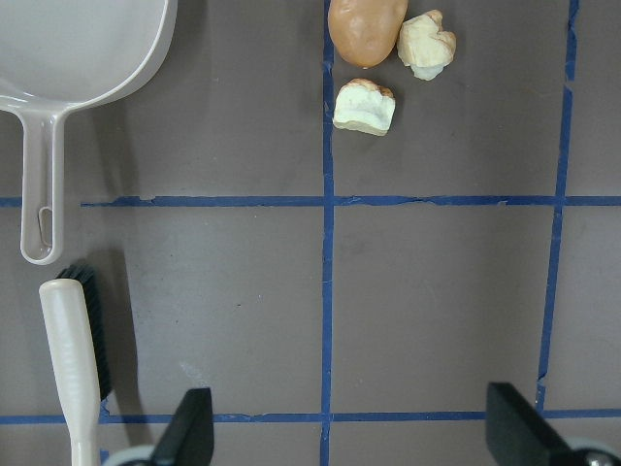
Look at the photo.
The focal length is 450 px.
Am I, at my fingertips, closer than 20 cm to the dustpan located at (74,55)? True or false?
=> False
How far must the end effector move forward until its tips are level with the handle located at (65,316) in centimetres? A rough figure will do.
=> Approximately 25 cm
Which way is the handle located at (65,316) from the fingertips, left or right, and how far in centimetres? A rough figure will do.
=> Left by 24 cm
